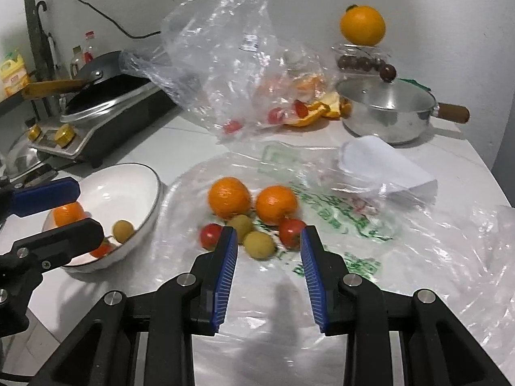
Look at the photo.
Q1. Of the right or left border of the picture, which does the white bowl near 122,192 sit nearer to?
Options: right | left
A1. left

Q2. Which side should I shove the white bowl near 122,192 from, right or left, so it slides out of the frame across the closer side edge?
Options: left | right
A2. right

